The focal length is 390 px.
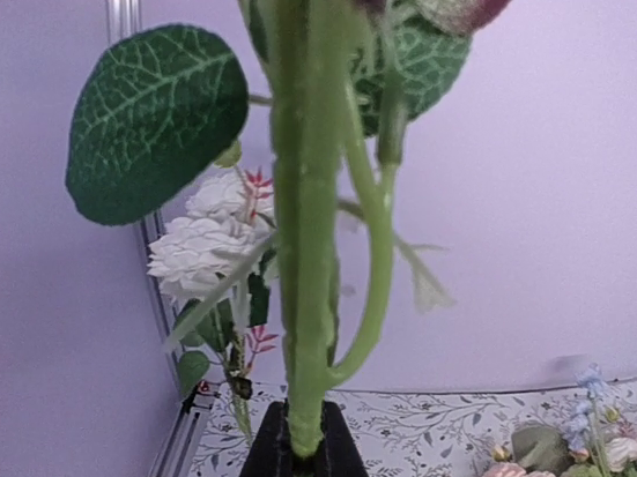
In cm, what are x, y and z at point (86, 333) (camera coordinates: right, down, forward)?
(-26.3, 11.1, 38.7)

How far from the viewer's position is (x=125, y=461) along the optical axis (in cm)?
45.7

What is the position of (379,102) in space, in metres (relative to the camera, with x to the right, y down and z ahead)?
(0.011, -0.024, 0.065)

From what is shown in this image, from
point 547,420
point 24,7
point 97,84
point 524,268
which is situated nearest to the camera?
point 97,84

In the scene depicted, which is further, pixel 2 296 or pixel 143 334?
pixel 143 334

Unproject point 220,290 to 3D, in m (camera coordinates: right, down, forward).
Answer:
(-0.062, 0.033, 0.243)

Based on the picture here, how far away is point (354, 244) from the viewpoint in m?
0.537

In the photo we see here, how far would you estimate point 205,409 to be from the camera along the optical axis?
24.80 inches

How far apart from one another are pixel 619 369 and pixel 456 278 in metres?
0.492

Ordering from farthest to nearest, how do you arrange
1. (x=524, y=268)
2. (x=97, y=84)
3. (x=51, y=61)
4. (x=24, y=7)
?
(x=524, y=268) > (x=51, y=61) > (x=24, y=7) > (x=97, y=84)

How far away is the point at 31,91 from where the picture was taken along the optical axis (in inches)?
10.52

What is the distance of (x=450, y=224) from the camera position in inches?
19.95

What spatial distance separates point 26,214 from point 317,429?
1.104 ft

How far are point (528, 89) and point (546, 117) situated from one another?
0.044 meters

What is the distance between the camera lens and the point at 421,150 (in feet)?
1.513

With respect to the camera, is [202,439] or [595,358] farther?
[595,358]

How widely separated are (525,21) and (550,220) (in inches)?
10.66

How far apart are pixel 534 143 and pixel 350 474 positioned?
0.493m

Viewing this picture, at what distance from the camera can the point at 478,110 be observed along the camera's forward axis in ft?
1.413

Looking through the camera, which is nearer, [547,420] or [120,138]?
[120,138]

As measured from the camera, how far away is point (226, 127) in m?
0.076

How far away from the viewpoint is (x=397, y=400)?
65.0 centimetres

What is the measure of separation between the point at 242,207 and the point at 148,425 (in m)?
0.471
